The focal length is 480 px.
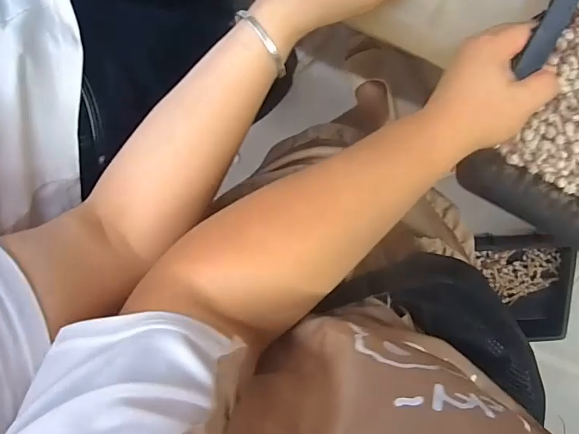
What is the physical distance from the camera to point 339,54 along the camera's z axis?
105.1 cm

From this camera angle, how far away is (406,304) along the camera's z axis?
0.39 m

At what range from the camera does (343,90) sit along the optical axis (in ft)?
3.48

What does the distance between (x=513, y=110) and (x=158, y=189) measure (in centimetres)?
24.2

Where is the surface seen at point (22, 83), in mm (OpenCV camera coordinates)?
(-195, -90, 299)

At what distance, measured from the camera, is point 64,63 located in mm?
324

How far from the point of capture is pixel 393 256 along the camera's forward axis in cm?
47.5

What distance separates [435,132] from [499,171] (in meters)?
0.13

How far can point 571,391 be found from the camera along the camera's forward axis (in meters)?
1.27

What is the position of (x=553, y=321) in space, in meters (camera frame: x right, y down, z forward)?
(0.728, 0.308, 1.184)

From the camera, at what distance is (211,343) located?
217 mm

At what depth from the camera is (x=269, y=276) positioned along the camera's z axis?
276 millimetres

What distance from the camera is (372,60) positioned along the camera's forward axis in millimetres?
1026

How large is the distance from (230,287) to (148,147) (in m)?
0.13

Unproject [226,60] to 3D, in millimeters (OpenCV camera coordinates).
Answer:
(-47, -109, 328)
